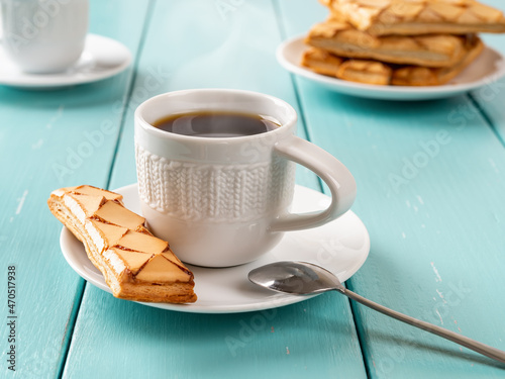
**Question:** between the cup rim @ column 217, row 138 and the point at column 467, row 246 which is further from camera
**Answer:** point at column 467, row 246

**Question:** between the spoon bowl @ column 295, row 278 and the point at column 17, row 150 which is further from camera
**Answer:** point at column 17, row 150

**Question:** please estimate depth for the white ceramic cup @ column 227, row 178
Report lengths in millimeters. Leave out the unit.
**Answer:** 447

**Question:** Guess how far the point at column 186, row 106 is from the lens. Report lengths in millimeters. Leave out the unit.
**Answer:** 499

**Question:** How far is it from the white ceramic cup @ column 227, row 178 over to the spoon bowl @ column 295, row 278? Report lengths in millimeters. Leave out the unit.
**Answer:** 58

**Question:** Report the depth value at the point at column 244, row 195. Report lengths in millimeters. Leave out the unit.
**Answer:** 454

